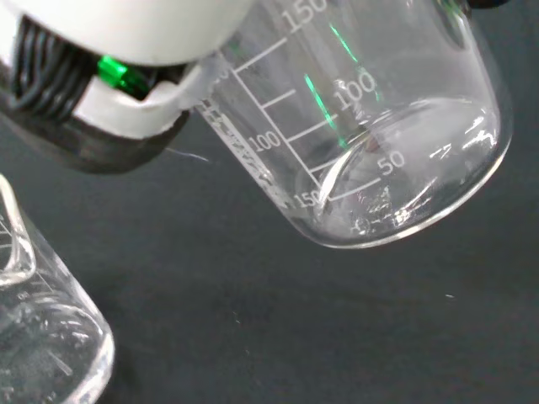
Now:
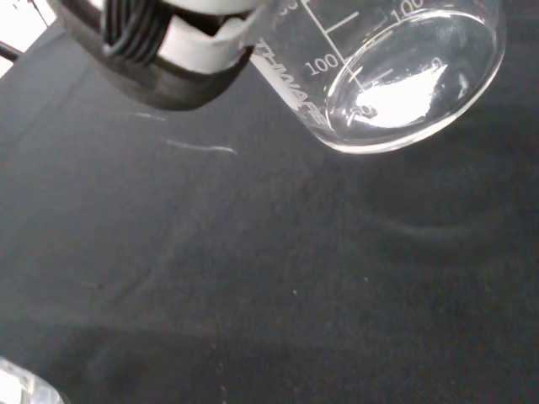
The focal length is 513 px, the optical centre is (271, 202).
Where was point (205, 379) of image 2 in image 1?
[215, 305]
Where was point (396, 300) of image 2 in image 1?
[339, 270]
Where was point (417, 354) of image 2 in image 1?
[351, 298]
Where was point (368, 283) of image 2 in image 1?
[322, 259]
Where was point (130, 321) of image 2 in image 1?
[141, 266]
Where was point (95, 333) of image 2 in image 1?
[108, 272]
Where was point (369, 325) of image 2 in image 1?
[324, 281]
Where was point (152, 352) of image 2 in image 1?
[166, 288]
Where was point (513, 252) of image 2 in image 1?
[401, 252]
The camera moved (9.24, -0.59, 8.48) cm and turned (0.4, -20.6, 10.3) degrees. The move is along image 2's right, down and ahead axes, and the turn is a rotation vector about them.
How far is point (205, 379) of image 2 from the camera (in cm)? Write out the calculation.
Same point in image 1: (215, 305)
Lens distortion: small
Without the rotation = (215, 305) rotated by (-0.4, 20.6, -10.3) degrees = (422, 304)
Disparity in x = 422 − 205 = 217 px
Pixels from centre = 422 − 271 = 151 px
Depth = (focal length × move right − pixels from centre × move ahead) / disparity = (513 × 9.24 − 151 × 8.48) / 217 = (4740.12 − 1280.48) / 217 = 3459.64 / 217 = 15.9 cm
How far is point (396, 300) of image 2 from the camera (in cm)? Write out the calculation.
Same point in image 1: (339, 270)
Lens distortion: small
Without the rotation = (339, 270) rotated by (-0.4, 20.6, -10.3) degrees = (558, 250)
Disparity in x = 558 − 396 = 162 px
Pixels from centre = 558 − 271 = 287 px
Depth = (focal length × move right − pixels from centre × move ahead) / disparity = (513 × 9.24 − 287 × 8.48) / 162 = (4740.12 − 2433.76) / 162 = 2306.36 / 162 = 14.2 cm
